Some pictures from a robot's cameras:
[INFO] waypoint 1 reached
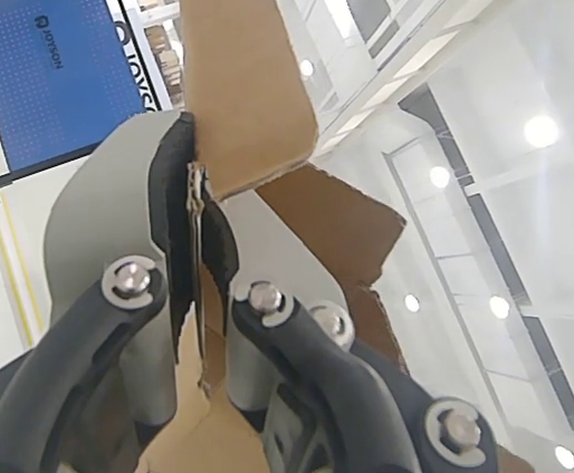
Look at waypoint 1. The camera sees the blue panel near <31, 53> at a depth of 2.94 metres.
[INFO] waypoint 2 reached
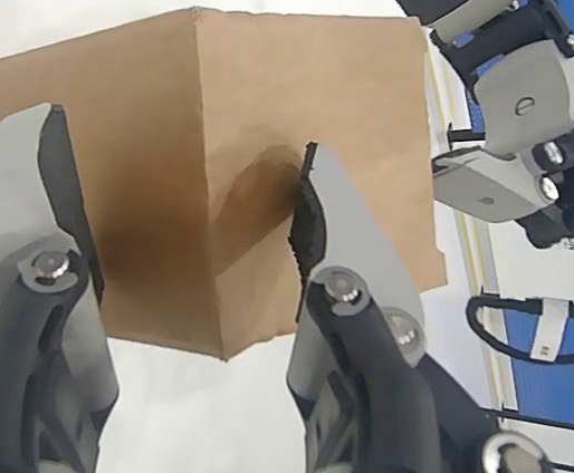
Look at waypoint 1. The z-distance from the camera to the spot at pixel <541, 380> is 5.88 metres.
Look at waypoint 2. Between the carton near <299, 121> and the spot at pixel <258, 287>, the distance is 0.04 metres.
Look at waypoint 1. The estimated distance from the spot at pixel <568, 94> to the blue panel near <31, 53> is 4.34 metres.
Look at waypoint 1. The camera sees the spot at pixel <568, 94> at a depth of 4.78 metres.
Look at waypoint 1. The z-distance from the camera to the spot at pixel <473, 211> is 6.11 metres.
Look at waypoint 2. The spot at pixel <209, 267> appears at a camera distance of 0.12 metres.
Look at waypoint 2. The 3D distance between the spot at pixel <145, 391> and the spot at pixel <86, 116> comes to 0.14 metres.
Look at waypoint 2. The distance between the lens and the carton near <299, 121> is 0.13 metres.
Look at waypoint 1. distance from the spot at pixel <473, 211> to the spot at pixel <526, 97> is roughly 1.43 metres
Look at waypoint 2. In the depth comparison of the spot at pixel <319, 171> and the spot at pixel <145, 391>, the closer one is the spot at pixel <319, 171>.
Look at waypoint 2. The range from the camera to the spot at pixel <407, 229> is 0.17 metres.
